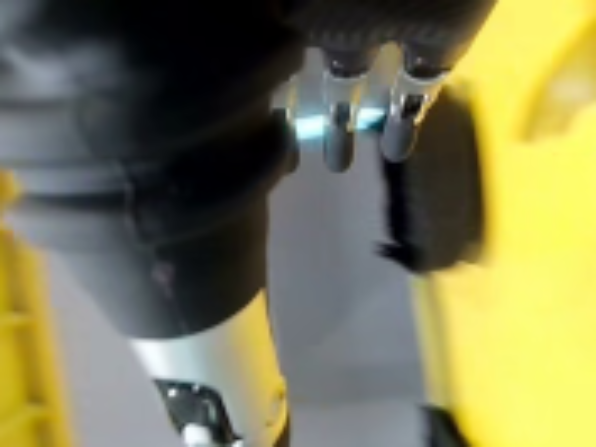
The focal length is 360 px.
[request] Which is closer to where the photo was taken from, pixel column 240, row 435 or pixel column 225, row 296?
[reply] pixel column 225, row 296
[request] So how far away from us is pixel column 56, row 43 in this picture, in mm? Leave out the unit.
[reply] 42
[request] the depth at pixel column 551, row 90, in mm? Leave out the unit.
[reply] 193
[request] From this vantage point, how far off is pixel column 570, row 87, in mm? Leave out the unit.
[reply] 179
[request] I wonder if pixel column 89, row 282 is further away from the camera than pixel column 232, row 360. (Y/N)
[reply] N
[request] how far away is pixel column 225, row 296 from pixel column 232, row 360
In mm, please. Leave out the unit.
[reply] 24
